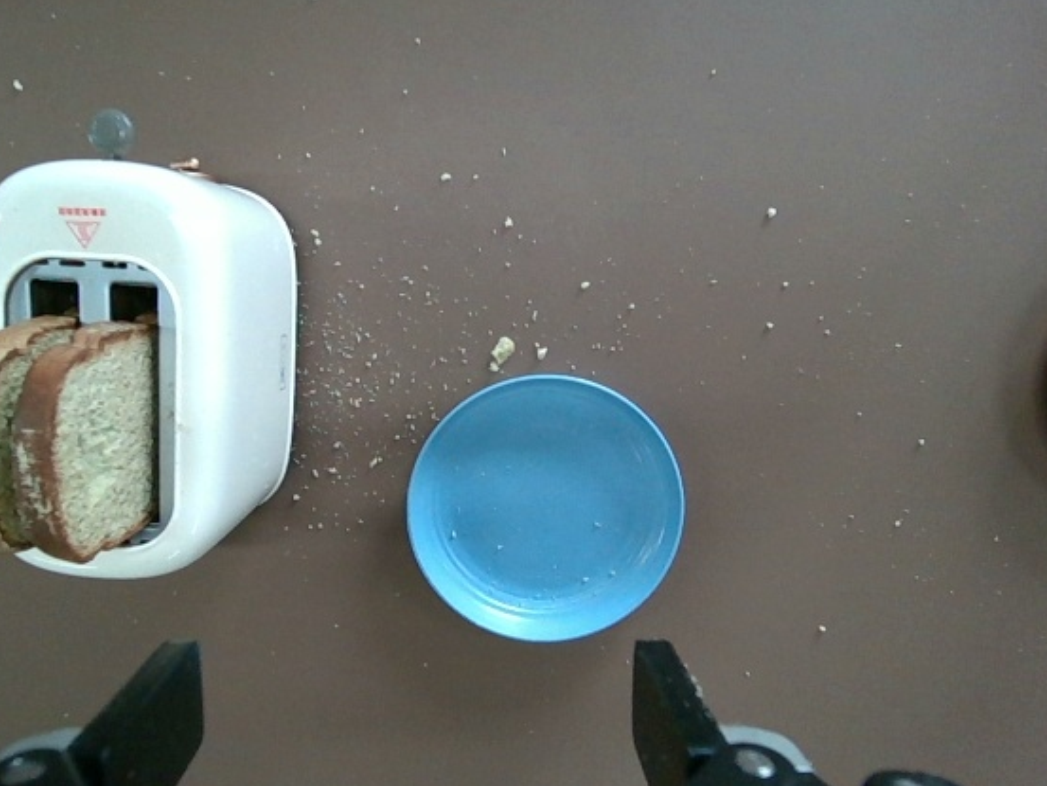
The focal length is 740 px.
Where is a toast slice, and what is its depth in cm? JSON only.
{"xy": [88, 404], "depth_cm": 33.0}
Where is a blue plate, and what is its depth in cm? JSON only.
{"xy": [546, 485], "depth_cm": 53.9}
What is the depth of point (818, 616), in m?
0.556
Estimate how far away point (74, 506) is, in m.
0.327
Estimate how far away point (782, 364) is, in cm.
53.0
